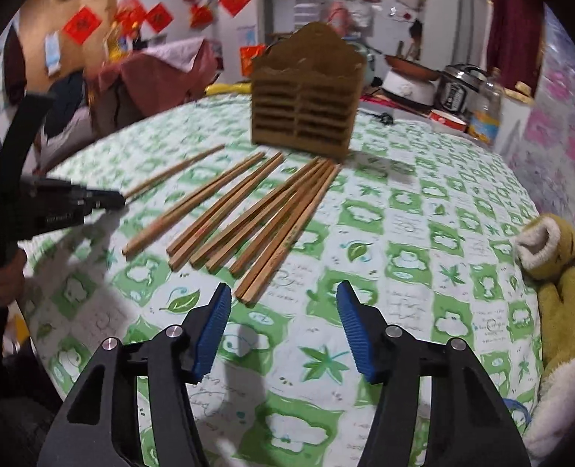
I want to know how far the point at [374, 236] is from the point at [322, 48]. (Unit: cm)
about 26.9 cm
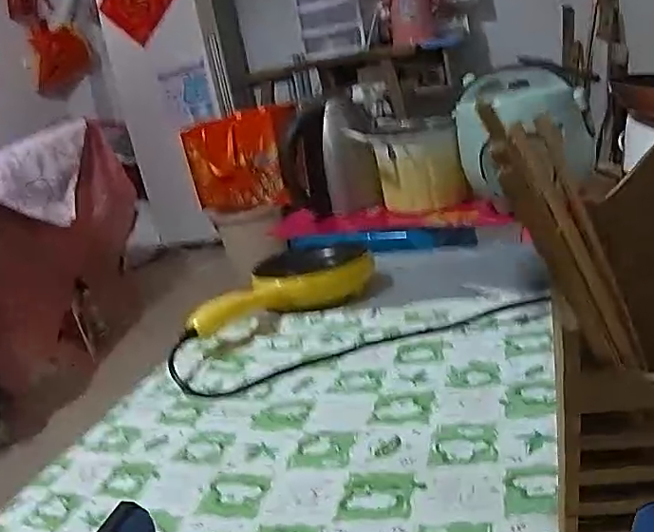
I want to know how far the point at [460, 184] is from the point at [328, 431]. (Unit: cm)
about 66.3 cm
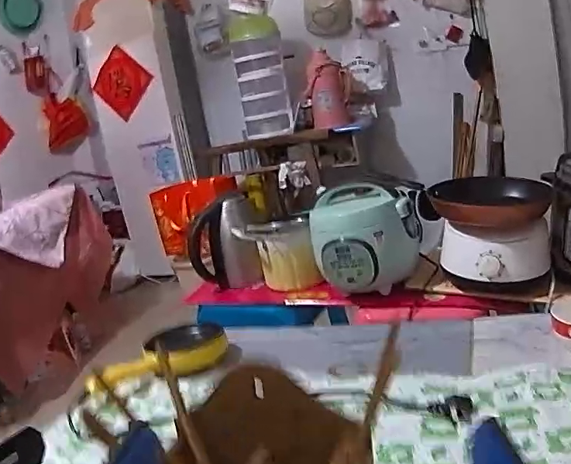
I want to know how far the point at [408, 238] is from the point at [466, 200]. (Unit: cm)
about 14.8 cm
